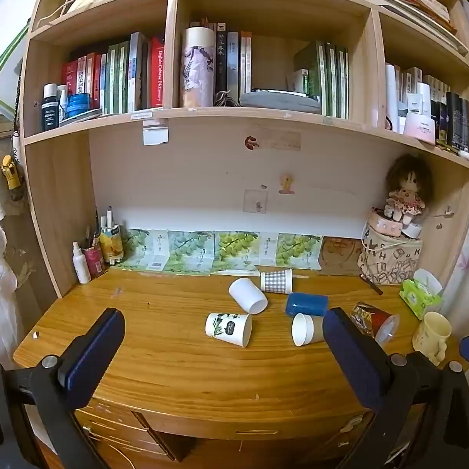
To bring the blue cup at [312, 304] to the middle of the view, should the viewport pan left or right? right
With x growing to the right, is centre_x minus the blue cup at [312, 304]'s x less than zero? yes
